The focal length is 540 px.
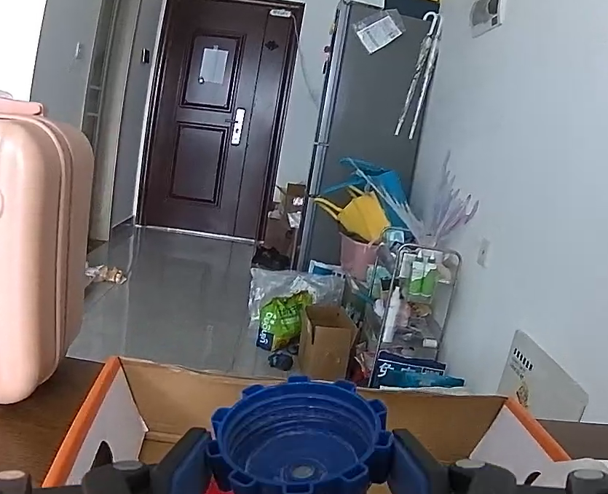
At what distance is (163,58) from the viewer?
4394 millimetres

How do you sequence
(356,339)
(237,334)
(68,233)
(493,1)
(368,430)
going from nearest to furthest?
1. (368,430)
2. (68,233)
3. (493,1)
4. (356,339)
5. (237,334)

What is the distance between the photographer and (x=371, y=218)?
257.1 cm

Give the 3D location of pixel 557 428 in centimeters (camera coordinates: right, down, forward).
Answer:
(28.2, 19.4, 53.2)

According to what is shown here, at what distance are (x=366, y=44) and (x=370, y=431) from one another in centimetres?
292.6

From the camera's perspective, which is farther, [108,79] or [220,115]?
[220,115]

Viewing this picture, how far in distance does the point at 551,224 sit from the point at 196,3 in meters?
3.89

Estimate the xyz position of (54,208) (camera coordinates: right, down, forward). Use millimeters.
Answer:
(-190, -33, 386)

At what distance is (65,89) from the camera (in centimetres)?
278.9

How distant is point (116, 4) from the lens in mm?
3507

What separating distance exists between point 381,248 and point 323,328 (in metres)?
0.40

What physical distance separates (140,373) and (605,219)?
1.11m

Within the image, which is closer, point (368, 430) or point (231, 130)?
point (368, 430)

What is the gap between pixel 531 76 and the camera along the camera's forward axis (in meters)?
1.60

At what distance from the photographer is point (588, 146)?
4.048 feet

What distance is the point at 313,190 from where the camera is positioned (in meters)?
3.02

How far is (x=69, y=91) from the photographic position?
2.87 meters

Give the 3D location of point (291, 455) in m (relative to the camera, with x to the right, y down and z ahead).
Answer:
(-0.003, 0.057, 0.142)

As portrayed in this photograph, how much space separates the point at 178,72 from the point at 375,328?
323.7 centimetres

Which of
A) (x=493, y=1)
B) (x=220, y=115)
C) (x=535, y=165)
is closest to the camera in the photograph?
(x=535, y=165)

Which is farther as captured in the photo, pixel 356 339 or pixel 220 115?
pixel 220 115

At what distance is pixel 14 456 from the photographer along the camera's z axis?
1.120ft

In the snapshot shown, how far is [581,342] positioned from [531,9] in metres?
1.15
